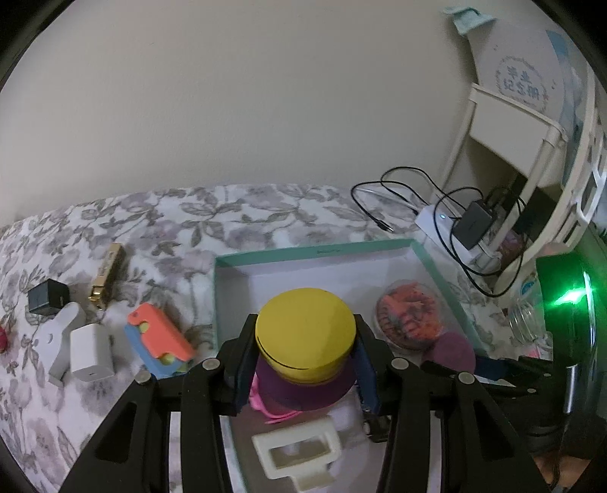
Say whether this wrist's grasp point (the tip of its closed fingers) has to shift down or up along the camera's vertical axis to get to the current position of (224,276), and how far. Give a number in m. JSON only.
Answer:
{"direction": "up", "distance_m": 0.020}

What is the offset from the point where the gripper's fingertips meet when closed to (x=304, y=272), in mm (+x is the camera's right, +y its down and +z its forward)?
(2, -23, 106)

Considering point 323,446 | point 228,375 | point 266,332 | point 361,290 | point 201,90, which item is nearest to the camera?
point 228,375

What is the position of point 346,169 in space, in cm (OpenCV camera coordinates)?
(8.3, -17.0, 40.6)

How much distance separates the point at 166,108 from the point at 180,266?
0.259m

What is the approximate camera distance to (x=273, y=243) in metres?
0.262

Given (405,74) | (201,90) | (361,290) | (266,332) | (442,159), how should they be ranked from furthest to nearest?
(442,159)
(405,74)
(201,90)
(361,290)
(266,332)

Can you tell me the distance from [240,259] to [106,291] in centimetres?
15.0

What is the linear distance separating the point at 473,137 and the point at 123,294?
0.611 meters

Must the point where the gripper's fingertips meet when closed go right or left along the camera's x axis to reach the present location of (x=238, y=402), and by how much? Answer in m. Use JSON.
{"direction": "left", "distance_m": 0.021}

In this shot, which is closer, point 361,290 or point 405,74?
point 361,290

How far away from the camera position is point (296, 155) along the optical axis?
1.213ft

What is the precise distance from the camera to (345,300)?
221 mm

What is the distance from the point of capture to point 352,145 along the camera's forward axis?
14.76 inches

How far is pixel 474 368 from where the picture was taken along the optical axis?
0.152 m

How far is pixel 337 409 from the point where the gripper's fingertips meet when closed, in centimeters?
8.4

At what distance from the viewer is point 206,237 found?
0.256m

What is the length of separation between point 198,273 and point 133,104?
0.308 metres

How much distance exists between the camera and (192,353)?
15.1cm

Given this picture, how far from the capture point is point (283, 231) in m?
0.277

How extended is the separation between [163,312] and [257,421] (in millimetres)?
126

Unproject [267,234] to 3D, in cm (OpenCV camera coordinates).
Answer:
(-4.1, -3.1, 27.0)

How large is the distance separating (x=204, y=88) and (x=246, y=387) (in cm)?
37.5

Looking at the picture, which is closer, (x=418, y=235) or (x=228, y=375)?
(x=228, y=375)

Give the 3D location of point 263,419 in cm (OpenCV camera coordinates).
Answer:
(-2.8, 11.3, 13.7)

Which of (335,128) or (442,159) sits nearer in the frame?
(335,128)

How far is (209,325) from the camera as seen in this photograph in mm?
185
